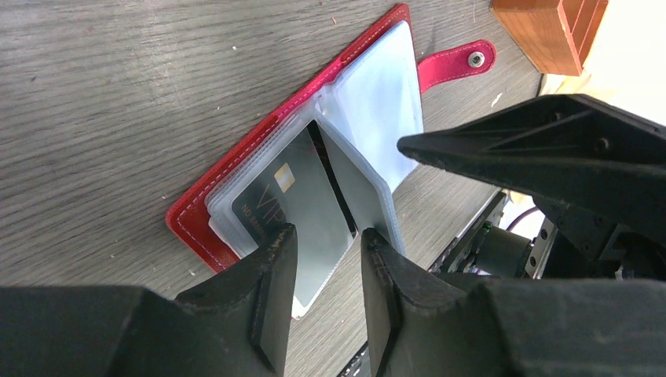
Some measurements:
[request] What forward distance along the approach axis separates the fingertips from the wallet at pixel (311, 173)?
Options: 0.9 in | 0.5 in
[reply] 0.9 in
